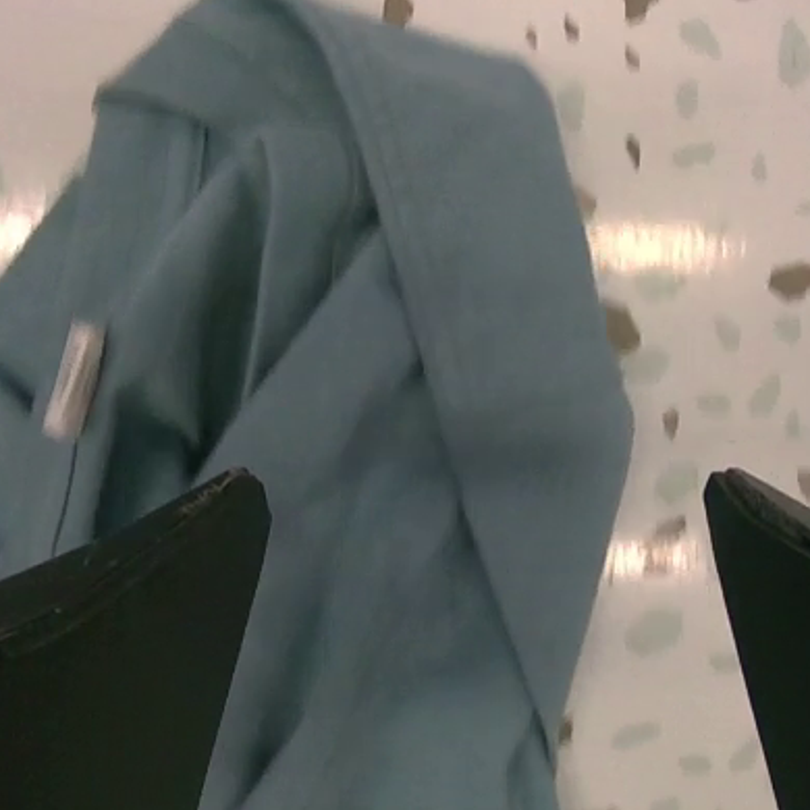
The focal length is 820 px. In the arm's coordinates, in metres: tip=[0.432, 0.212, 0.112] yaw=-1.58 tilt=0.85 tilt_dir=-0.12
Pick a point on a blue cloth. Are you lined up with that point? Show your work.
Blue cloth: pixel (318, 237)
Spot straight below the gripper: (454, 446)
Error right in the picture ~ -0.034 m
Error up in the picture ~ 0.054 m
Picture right, in the arm's axes = (cos(yaw), sin(yaw)) = (cos(-1.58), sin(-1.58)) = (-0.009, -1.000)
Picture up, in the arm's axes = (-sin(yaw), cos(yaw)) = (1.000, -0.009)
Move = error right * picture right + error up * picture up = -0.034 * (-0.009, -1.000) + 0.054 * (1.000, -0.009) = (0.054, 0.034) m
Goal = tip + move = (0.432, 0.212) + (0.054, 0.034) = (0.486, 0.246) m
Distance to move = sqrt(0.054**2 + 0.034**2) = 0.064 m
Lined up (within 0.02 m)? 0.064 >= 0.02, so no
